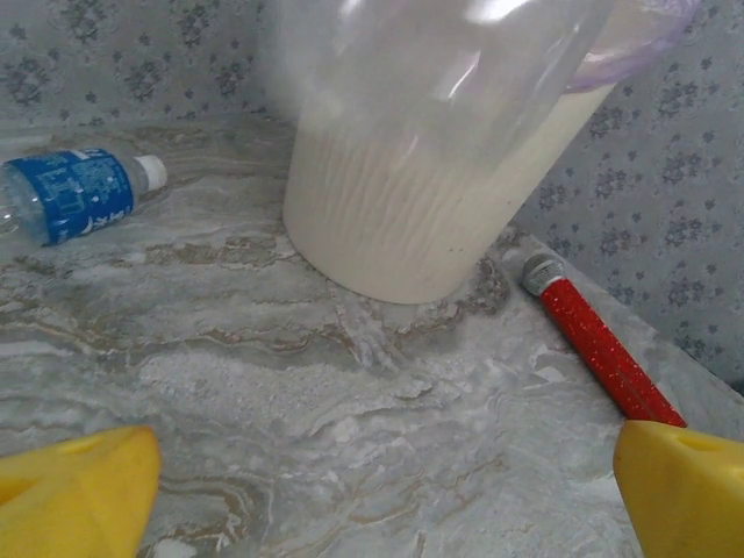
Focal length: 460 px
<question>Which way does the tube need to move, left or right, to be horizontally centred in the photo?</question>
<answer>left</answer>
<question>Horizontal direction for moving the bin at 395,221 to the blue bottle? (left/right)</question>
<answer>left</answer>
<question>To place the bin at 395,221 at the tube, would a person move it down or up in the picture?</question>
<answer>down</answer>
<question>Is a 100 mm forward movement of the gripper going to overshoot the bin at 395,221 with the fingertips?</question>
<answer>No.</answer>
